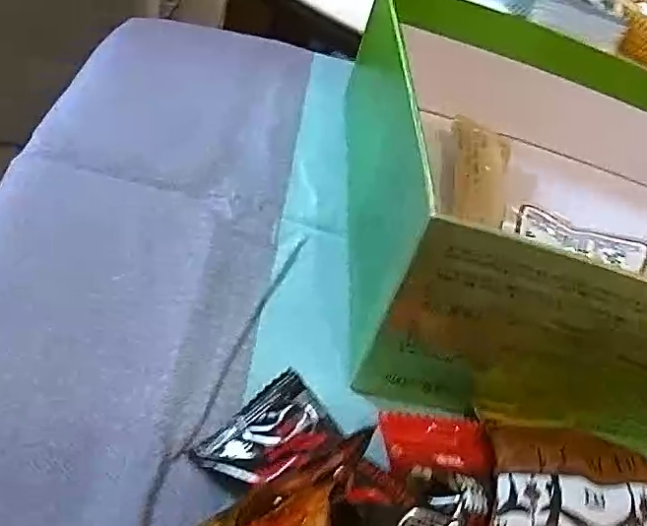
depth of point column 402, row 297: 20cm
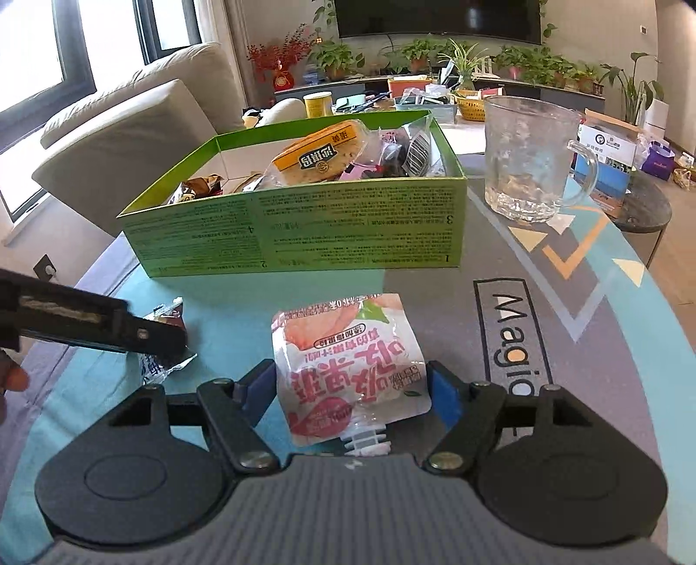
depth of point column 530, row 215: 24cm
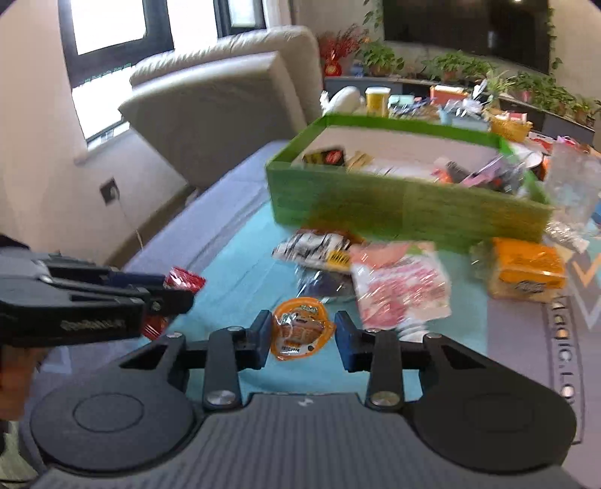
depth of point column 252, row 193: 35cm
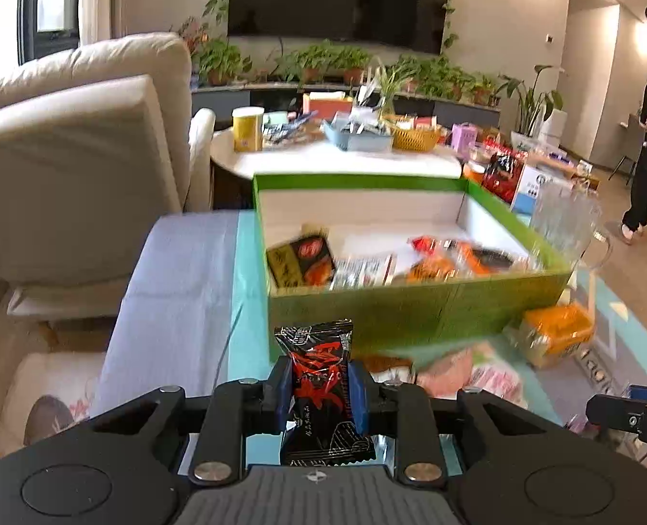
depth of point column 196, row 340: 27cm
